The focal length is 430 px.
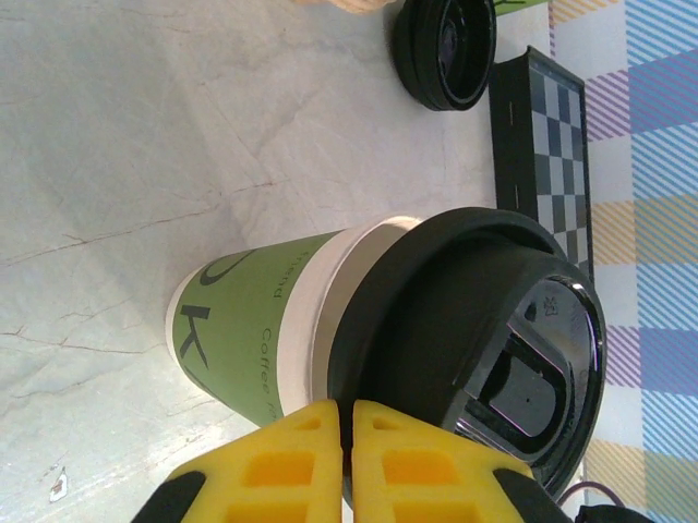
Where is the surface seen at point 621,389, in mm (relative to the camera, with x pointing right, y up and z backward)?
(398, -181, -606)

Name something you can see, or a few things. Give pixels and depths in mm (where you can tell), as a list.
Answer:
- takeout coffee (262, 327): 124 mm
- loose black lid (447, 49)

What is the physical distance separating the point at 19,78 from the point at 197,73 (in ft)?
0.238

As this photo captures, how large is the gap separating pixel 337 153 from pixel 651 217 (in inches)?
19.93

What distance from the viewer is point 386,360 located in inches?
3.90

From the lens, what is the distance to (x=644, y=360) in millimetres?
584

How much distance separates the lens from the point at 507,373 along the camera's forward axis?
4.44 inches

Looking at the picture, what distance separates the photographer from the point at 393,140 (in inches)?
12.24

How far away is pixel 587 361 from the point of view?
0.437ft

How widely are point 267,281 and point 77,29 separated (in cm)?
13.0

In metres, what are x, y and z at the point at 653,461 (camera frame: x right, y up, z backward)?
(0.432, -0.276, -0.589)

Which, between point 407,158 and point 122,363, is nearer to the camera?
point 122,363

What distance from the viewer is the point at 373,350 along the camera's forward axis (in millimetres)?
99

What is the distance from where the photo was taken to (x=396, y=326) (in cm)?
10.2

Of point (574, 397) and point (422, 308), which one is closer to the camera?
point (422, 308)

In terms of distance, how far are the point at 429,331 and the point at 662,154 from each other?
0.618 metres

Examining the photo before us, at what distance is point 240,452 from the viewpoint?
68mm

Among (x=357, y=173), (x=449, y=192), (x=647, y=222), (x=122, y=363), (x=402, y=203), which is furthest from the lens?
(x=647, y=222)
